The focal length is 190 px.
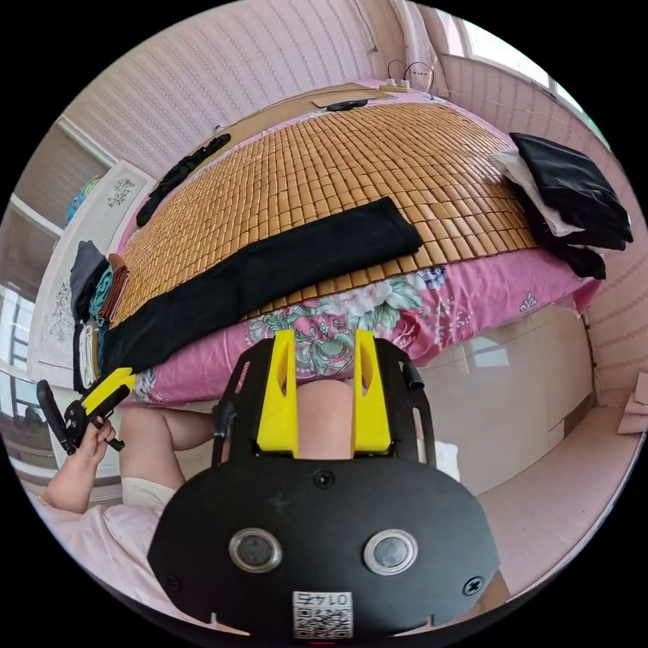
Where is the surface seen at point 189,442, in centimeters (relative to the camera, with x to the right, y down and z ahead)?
(-43.8, 35.7, 45.1)

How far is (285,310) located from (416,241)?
0.20 metres

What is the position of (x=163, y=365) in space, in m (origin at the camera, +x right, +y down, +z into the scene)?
(-0.346, 0.072, 0.311)

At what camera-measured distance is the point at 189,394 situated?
1.007 feet

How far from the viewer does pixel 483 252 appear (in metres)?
0.19

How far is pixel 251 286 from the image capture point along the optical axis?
10.40 inches

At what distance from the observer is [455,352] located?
58.9 centimetres

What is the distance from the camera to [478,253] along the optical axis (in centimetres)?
19.2

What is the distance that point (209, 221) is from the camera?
0.38 m

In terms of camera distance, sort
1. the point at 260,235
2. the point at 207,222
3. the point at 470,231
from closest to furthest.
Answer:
the point at 470,231 → the point at 260,235 → the point at 207,222

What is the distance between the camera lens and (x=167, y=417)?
40.3 centimetres

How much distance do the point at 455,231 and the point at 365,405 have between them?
0.28 m

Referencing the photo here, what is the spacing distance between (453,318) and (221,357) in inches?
12.99

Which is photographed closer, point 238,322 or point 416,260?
point 416,260

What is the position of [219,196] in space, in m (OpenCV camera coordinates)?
(-0.295, -0.375, 0.400)

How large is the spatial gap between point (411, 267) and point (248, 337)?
0.785ft

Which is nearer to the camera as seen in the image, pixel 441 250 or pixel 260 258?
pixel 441 250

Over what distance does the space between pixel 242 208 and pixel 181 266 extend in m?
0.20

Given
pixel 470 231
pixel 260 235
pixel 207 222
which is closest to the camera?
pixel 470 231

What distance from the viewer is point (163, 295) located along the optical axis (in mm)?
338

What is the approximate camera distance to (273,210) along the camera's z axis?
11.98 inches

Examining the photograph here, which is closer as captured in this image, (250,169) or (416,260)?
(416,260)

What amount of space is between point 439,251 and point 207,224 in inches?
20.20
